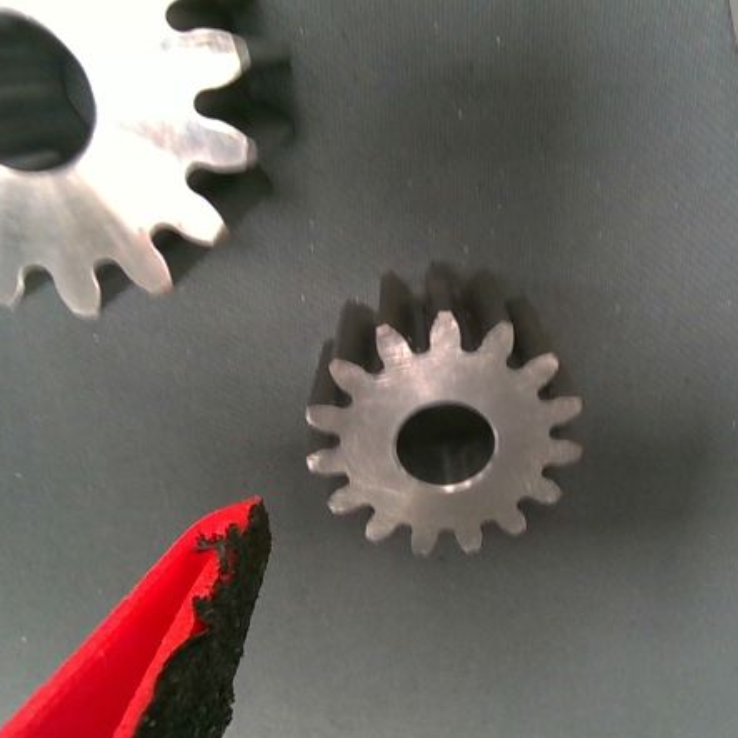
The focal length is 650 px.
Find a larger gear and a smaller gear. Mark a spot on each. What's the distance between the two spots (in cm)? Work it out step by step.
Larger gear: pixel (70, 202), depth: about 7.5 cm
Smaller gear: pixel (433, 365), depth: about 9.4 cm
Difference across the image: about 4.6 cm
Depth difference = 9.4 - 7.5 = 1.9 cm
Distance = sqrt(difference across the image^2 + depth difference^2) = sqrt(4.6^2 + 1.9^2) = 5.0 cm
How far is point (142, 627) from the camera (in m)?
0.071
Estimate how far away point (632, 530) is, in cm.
14.3
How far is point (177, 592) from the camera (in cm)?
7.7
